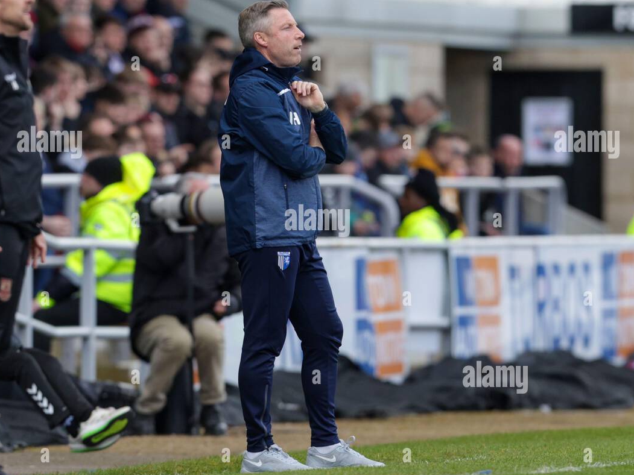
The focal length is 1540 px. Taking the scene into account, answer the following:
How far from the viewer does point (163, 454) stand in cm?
856

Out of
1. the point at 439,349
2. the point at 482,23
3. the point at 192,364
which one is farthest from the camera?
the point at 482,23

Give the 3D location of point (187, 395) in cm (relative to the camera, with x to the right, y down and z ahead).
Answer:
(-85, 104, 1013)

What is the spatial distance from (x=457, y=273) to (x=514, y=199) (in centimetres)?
265

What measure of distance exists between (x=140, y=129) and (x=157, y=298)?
2770 millimetres

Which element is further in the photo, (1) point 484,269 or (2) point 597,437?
(1) point 484,269

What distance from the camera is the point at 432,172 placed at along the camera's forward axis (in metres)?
13.7

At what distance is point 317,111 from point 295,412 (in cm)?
480

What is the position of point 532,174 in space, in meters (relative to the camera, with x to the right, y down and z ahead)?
(3.38, -0.99, 24.07)

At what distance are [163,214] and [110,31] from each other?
5446 millimetres

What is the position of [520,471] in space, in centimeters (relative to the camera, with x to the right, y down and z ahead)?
(88, 101, 663)

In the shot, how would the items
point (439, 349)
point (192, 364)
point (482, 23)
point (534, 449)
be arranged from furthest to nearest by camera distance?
1. point (482, 23)
2. point (439, 349)
3. point (192, 364)
4. point (534, 449)

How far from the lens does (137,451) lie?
8.83 meters

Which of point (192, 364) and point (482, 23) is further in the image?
point (482, 23)

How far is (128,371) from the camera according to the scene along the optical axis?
11243 millimetres

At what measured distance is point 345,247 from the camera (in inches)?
491

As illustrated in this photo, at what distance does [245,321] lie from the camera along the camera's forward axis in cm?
678

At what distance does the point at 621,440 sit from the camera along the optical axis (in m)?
8.65

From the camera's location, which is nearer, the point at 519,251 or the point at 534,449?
the point at 534,449

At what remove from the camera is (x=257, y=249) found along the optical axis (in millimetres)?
6719

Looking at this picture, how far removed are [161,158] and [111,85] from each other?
879mm

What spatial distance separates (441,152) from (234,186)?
9.19m

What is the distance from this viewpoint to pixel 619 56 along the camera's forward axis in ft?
78.0
